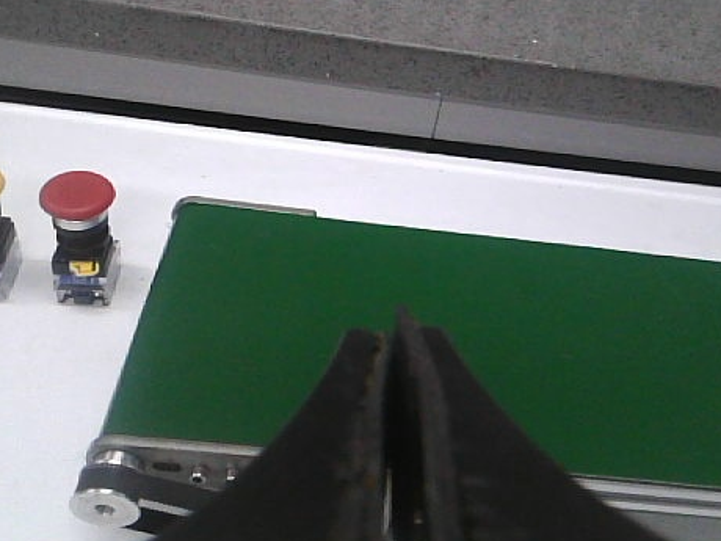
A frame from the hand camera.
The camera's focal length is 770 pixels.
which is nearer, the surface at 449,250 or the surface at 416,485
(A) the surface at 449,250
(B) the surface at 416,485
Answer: B
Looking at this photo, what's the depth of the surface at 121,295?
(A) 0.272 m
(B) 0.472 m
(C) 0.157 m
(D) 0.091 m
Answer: B
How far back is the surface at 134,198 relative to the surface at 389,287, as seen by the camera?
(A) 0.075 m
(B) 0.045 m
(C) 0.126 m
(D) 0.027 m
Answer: C
